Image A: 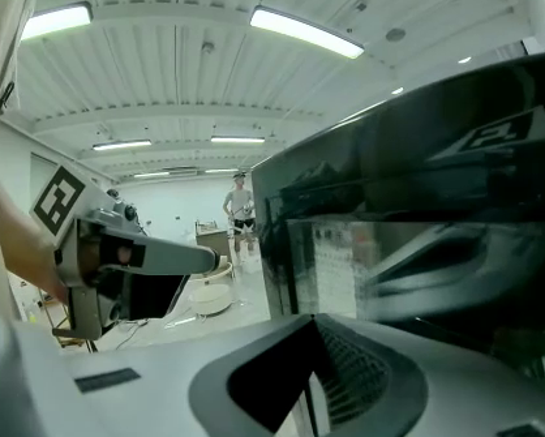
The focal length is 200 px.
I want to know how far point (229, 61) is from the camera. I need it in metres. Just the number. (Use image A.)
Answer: 2.08
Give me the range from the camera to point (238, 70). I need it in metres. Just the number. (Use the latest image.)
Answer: 2.31
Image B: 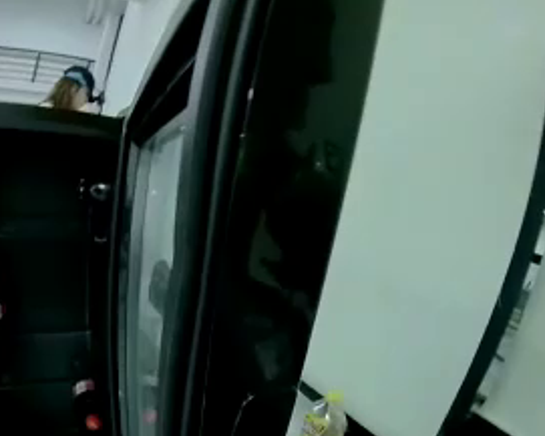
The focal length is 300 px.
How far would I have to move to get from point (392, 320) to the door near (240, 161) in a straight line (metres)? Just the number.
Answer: 0.62
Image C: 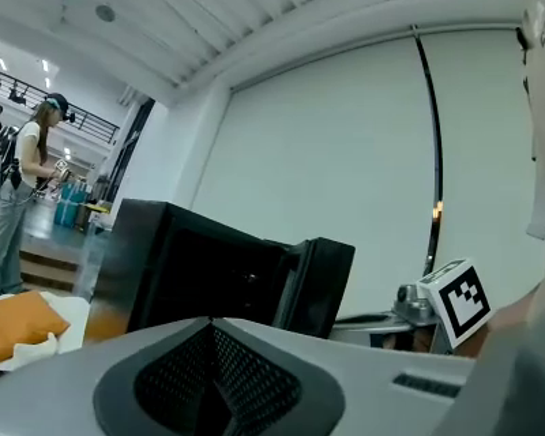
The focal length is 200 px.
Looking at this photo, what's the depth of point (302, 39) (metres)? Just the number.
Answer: 1.35
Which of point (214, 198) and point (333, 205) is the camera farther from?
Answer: point (214, 198)
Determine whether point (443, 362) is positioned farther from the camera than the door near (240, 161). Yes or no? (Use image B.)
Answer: Yes
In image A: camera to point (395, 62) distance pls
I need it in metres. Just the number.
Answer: 1.95
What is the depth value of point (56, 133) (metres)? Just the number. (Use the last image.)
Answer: 3.80
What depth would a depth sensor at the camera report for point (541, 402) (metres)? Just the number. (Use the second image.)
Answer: 0.39
